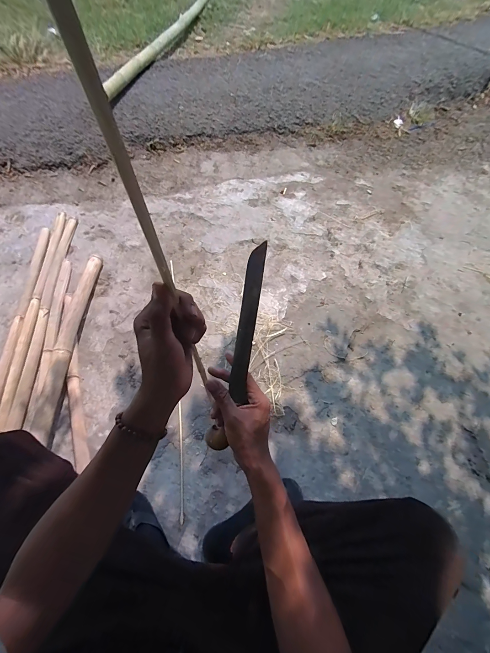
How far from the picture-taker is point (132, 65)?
82.12 inches

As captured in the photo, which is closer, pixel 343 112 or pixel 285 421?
pixel 285 421

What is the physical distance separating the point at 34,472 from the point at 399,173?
213.4 cm

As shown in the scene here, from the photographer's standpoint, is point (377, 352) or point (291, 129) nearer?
point (377, 352)

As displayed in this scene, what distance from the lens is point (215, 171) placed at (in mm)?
1706

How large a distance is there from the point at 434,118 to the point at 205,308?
2.315 m

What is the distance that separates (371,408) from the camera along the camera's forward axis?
938 millimetres

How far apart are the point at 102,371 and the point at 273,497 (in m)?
0.839

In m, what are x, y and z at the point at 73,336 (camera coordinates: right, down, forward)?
(-0.603, 0.035, 1.007)

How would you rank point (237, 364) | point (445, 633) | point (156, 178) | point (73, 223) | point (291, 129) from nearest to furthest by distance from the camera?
point (237, 364) → point (445, 633) → point (73, 223) → point (156, 178) → point (291, 129)

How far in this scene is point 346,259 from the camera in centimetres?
131.0

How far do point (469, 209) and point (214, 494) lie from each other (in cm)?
183.3

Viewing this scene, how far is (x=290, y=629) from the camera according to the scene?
32.2cm

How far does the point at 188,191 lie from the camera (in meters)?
1.594

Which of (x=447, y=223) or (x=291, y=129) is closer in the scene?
(x=447, y=223)

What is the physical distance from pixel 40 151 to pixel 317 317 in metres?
1.865

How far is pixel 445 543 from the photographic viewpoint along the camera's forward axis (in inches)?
16.18

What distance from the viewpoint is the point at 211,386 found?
0.416 metres

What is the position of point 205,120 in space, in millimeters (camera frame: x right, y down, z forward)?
(-258, -1328, 1844)

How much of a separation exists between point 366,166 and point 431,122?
0.837m

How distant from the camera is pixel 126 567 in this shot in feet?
1.423

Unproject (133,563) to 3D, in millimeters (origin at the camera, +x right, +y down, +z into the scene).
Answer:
(-171, 363, 437)

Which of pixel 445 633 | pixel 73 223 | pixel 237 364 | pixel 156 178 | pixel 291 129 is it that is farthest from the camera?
pixel 291 129
